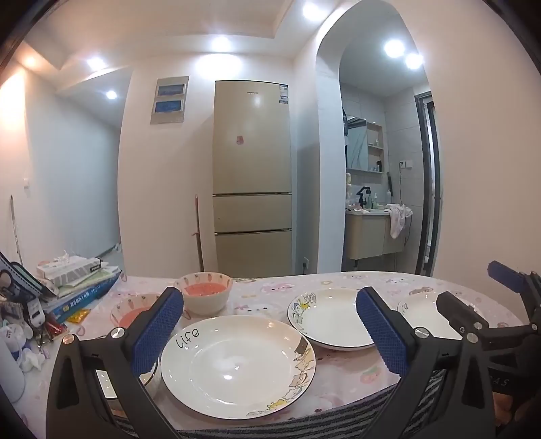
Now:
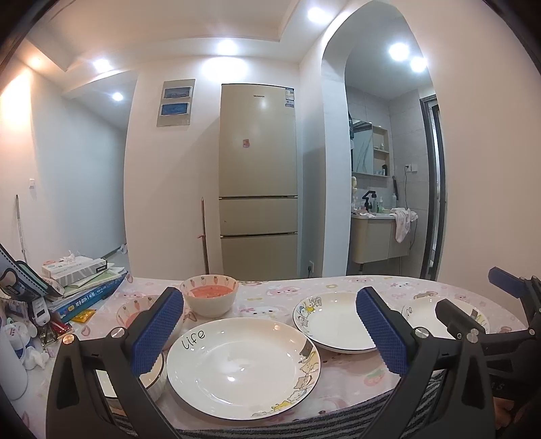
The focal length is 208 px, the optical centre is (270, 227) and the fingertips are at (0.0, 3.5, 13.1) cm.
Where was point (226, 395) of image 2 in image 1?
[220, 394]
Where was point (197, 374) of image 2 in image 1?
[192, 373]
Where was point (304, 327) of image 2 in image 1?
[298, 324]
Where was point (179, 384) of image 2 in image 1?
[173, 383]
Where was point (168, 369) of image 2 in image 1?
[163, 368]
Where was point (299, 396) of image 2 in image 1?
[294, 395]
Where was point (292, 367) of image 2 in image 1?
[287, 365]
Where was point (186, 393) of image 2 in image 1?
[181, 392]
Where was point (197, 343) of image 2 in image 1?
[191, 342]
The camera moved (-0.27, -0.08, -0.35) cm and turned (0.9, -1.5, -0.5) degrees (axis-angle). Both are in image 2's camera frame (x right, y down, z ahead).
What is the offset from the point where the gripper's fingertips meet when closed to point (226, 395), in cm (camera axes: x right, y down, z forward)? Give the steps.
In image 1: (220, 394)
Lens distortion: too large to triangulate
Estimated depth ≈ 18.9 cm
Right of the camera ≈ -5.4 cm
Down from the camera ≈ 20.5 cm
From the fingertips = (right, down, depth) − fingertips = (-5.4, 20.5, 18.9) − (0.0, 3.5, 13.1) = (-5.4, 17.0, 5.8) cm
Between the fingers? no
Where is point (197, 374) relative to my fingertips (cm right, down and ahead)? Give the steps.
In image 1: (192, 373)
Lens distortion: too large to triangulate
Estimated depth ≈ 21.9 cm
Right of the camera ≈ -9.9 cm
Down from the camera ≈ 20.0 cm
From the fingertips = (right, down, depth) − fingertips = (-9.9, 20.0, 21.9) − (0.0, 3.5, 13.1) = (-9.9, 16.5, 8.8) cm
Between the fingers? no
